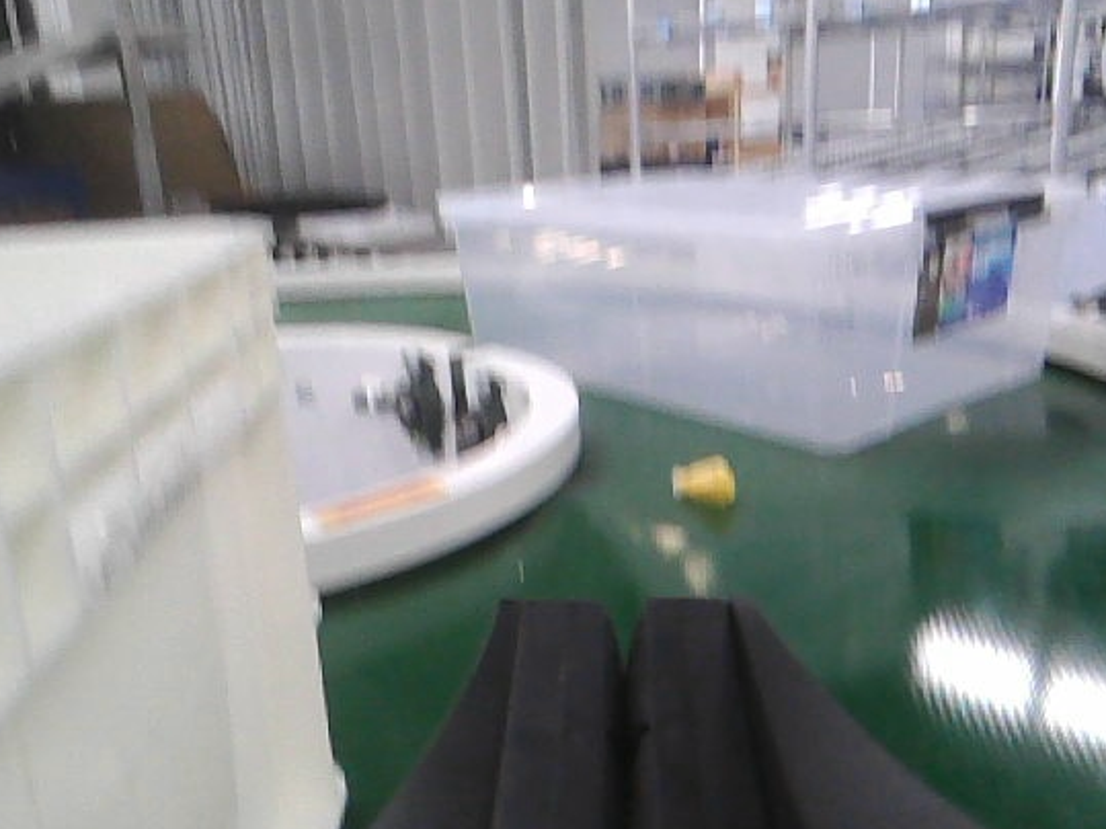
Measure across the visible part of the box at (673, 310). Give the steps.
Actual size ~ 59.7 cm
Endpoints: (471, 308), (1048, 314)
Apparent size = sqrt((1048 - 471)**2 + (314 - 308)**2) = 577 px
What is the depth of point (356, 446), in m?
1.09
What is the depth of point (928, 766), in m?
0.43
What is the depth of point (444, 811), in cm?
8.4
